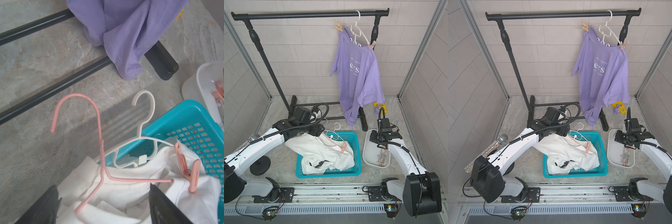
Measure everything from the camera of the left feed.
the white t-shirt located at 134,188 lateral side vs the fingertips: right
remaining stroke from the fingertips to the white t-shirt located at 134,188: 0.06 metres
